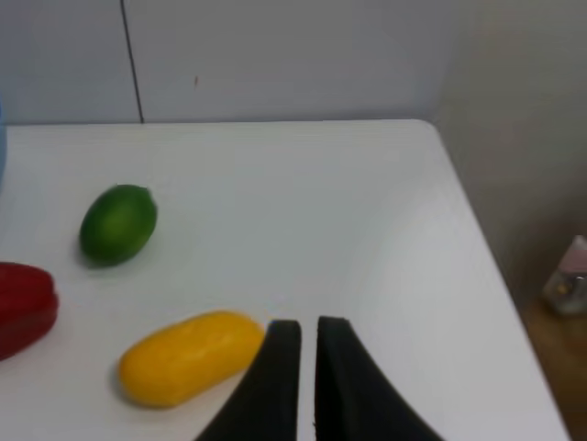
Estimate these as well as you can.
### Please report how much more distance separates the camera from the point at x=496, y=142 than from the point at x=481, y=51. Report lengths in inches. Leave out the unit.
4.6

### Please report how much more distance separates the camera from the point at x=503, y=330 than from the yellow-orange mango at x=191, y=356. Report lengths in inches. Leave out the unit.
2.6

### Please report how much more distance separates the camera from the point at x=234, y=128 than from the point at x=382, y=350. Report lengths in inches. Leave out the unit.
9.3

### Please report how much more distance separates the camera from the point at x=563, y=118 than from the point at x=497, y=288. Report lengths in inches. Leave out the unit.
10.6

